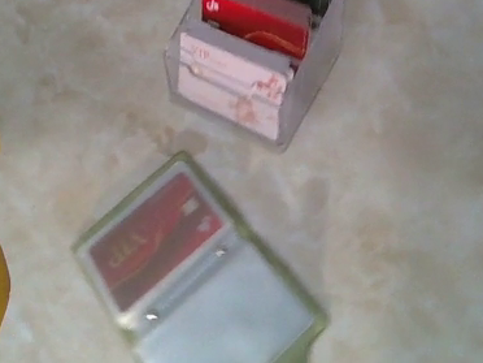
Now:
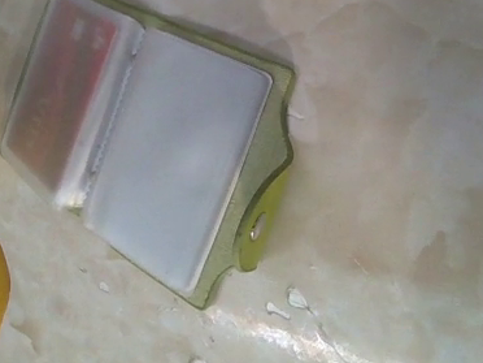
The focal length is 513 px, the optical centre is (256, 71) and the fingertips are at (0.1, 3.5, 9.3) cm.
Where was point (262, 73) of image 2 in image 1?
[310, 314]
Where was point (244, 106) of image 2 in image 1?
[288, 328]
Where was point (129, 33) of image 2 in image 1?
[226, 231]
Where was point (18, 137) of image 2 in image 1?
[102, 251]
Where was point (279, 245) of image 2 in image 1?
out of view
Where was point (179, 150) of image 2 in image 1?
[231, 333]
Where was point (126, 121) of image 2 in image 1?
[200, 291]
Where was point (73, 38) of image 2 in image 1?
[183, 210]
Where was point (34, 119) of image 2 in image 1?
[123, 246]
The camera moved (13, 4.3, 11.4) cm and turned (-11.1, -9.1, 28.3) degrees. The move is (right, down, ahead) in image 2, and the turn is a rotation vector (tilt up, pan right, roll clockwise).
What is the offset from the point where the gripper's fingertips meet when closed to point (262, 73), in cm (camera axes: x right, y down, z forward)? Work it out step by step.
In image 1: (310, 314)
Lens distortion: small
With the camera's turn undone = (310, 314) rotated by (11.1, 9.1, -28.3) degrees = (470, 141)
Parallax in x = 470 - 262 = 208 px
Pixels from centre = 470 - 256 = 214 px
Depth = (focal length * move right - pixels from centre * move ahead) / parallax = (513 * 13 - 214 * 11.4) / 208 = (6669 - 2439.6) / 208 = 4229.4 / 208 = 20.3 cm
Right of the camera = (x - centre x) * depth / focal length = (262 - 256) * 20.3 / 513 = 0.2 cm
Down from the camera = (y - centre y) * depth / focal length = (73 - 71) * 20.3 / 513 = 0.1 cm
From the fingertips = (right, down, depth) - fingertips = (0.2, 0.1, 20.3) - (0.1, 3.5, 9.3) = (0.1, -3.4, 11.0) cm
Would the fingertips close on that exact spot? no
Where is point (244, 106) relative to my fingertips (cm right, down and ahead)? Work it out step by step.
In image 1: (288, 328)
Lens distortion: small
With the camera's turn undone = (288, 328) rotated by (11.1, 9.1, -28.3) degrees = (456, 161)
Parallax in x = 456 - 244 = 212 px
Pixels from centre = 456 - 256 = 200 px
Depth = (focal length * move right - pixels from centre * move ahead) / parallax = (513 * 13 - 200 * 11.4) / 212 = (6669 - 2280) / 212 = 4389 / 212 = 20.7 cm
Right of the camera = (x - centre x) * depth / focal length = (244 - 256) * 20.7 / 513 = -0.5 cm
Down from the camera = (y - centre y) * depth / focal length = (106 - 71) * 20.7 / 513 = 1.4 cm
From the fingertips = (right, down, depth) - fingertips = (-0.5, 1.4, 20.7) - (0.1, 3.5, 9.3) = (-0.6, -2.1, 11.4) cm
Would the fingertips close on that exact spot? no
